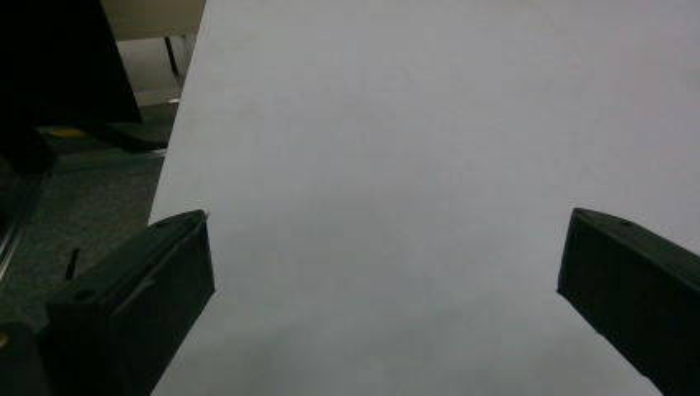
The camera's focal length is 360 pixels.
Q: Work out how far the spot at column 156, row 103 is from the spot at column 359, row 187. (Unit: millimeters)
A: Straight line: 1024 mm.
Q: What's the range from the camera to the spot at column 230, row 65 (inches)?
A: The camera is 10.2 in from the spot at column 230, row 65.
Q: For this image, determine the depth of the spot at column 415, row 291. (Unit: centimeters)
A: Around 14.3 cm.
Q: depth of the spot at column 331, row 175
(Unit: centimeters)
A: That's 18.5 cm.
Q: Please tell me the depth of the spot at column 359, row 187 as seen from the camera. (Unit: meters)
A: I'd estimate 0.181 m.
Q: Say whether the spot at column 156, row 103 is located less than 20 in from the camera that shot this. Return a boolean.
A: False
